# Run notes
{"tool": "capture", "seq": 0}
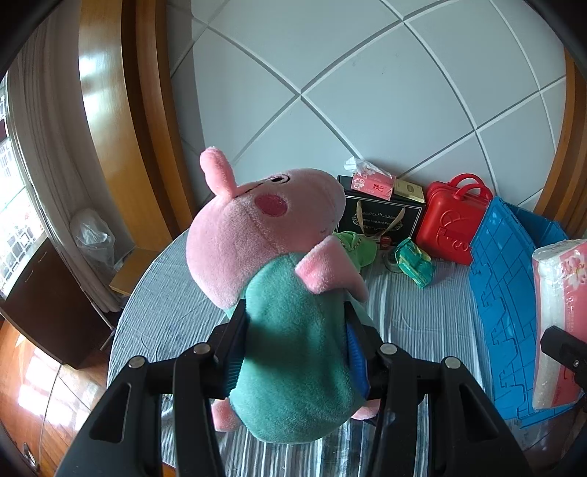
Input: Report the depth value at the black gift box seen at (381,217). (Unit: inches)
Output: 25.9
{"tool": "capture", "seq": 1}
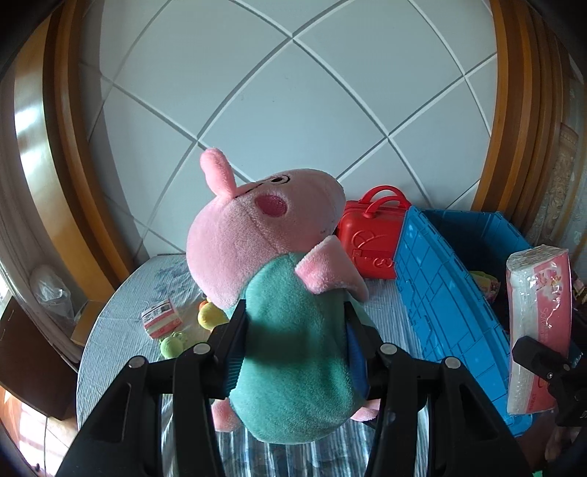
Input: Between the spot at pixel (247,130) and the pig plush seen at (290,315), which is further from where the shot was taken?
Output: spot at pixel (247,130)
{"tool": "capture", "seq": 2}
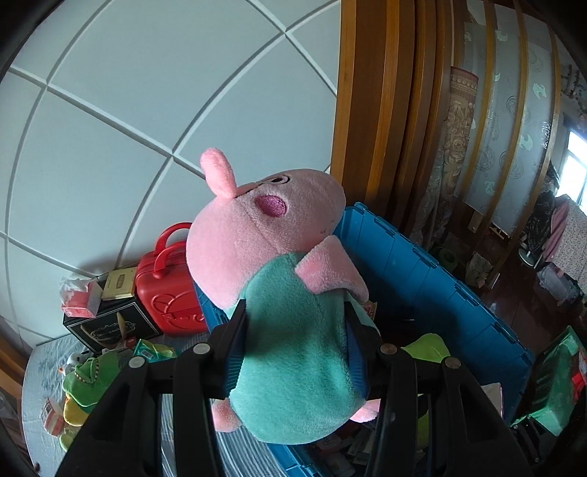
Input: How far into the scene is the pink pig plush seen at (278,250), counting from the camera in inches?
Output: 4.6
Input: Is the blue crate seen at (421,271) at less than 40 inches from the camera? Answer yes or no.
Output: Yes
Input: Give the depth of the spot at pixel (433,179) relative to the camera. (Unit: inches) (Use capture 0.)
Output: 26.3
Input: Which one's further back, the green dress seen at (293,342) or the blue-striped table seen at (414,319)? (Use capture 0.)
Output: blue-striped table
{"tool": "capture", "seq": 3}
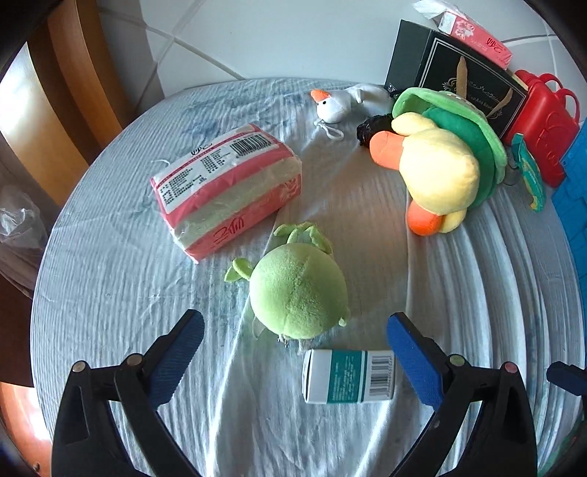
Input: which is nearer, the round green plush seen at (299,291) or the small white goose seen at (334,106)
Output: round green plush
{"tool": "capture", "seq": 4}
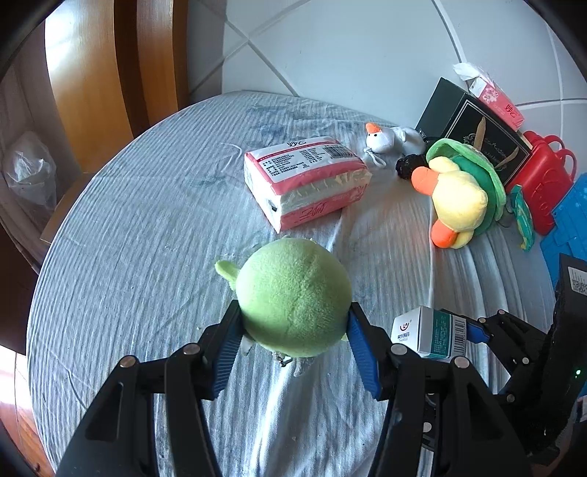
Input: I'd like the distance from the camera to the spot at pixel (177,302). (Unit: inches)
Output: 7.1
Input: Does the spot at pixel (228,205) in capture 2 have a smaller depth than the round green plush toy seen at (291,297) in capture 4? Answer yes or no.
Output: No
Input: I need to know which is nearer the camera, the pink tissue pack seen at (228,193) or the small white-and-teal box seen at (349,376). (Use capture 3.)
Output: small white-and-teal box
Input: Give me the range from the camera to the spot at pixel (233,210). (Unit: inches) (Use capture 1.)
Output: 4.9
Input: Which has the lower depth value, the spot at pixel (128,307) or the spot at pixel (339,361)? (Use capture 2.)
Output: spot at pixel (339,361)
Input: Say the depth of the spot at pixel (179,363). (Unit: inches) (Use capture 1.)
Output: 2.6
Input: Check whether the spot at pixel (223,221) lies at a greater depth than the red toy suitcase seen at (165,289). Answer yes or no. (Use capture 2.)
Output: No
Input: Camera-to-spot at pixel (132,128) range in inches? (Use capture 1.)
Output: 21.0
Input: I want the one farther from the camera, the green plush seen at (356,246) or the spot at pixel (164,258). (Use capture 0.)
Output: spot at pixel (164,258)
